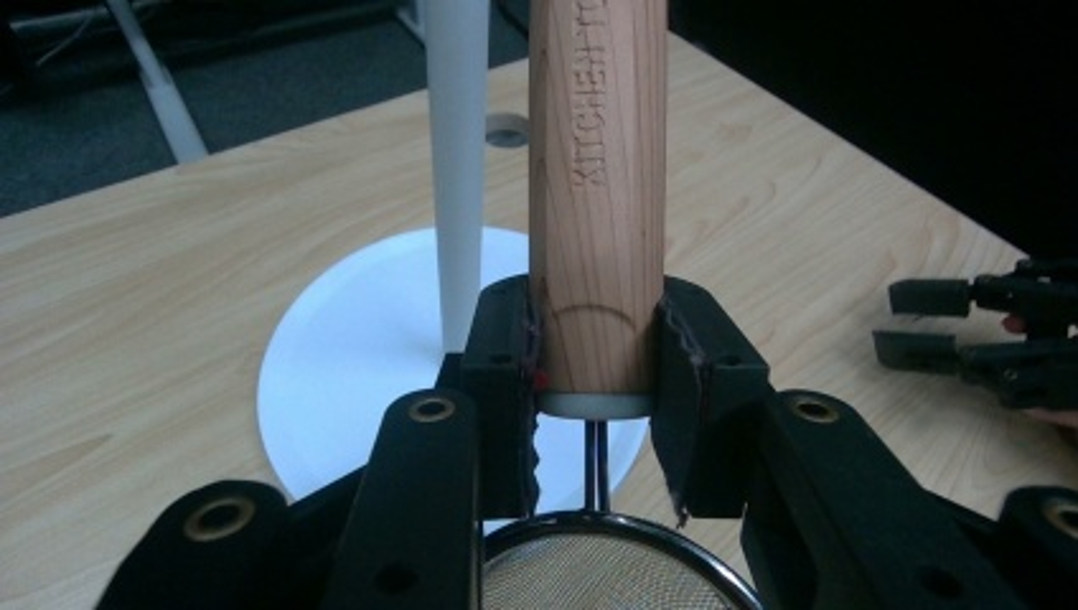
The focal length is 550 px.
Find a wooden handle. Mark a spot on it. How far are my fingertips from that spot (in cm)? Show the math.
Where the fingertips would meet: at (586, 342), depth ~ 11.4 cm
Wooden handle: at (596, 171), depth ~ 9.6 cm
Forward = object depth - fingertip depth = 9.6 - 11.4 = -1.8 cm
Right of the fingertips ~ 0.0 cm
Down from the fingertips ~ -3.1 cm
Total distance = sqrt(forward**2 + right**2 + down**2) = sqrt((-1.8)**2 + 0.0**2 + (-3.1)**2) = 3.6 cm
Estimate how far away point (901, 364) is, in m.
0.311
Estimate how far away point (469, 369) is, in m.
0.077
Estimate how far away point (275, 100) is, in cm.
143.5
